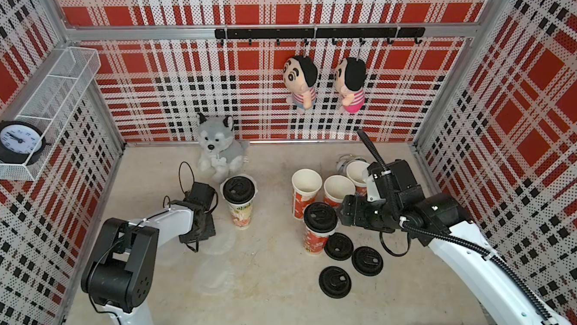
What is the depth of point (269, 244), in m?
0.972
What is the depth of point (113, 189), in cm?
110.2
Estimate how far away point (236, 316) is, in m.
0.836
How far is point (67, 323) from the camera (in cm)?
82.6
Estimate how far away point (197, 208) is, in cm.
72.8
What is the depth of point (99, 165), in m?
1.139
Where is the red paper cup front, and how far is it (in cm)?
(314, 242), 86.8 cm
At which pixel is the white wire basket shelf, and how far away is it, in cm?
(24, 149), 65.4 cm
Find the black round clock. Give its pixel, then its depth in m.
(15, 142), 0.653 m
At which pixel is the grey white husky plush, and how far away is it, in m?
(221, 152), 1.044 m
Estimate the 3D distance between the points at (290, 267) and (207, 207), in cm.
30.5
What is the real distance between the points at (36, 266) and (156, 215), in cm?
45.3
